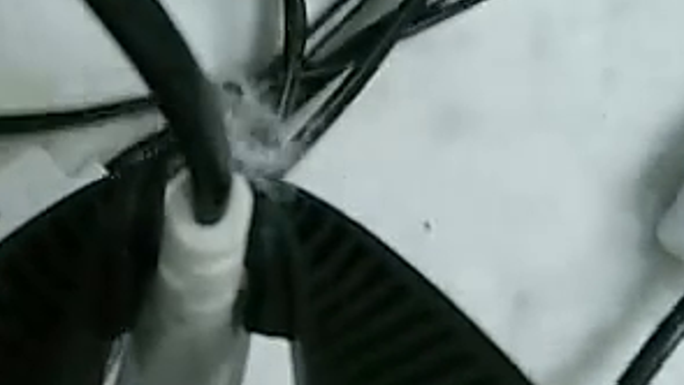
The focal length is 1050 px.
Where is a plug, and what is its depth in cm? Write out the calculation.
Location: (177, 383)
Edges: (142, 307), (242, 328)
Apparent span = sqrt((242 - 142)**2 + (328 - 307)**2) = 102 px
True span ~ 1.2 cm
Depth = focal length * true span / apparent span = 1050 * 1.2 / 102 = 12.4 cm
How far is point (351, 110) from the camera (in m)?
0.239
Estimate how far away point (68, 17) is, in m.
0.244
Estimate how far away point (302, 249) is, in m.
0.118
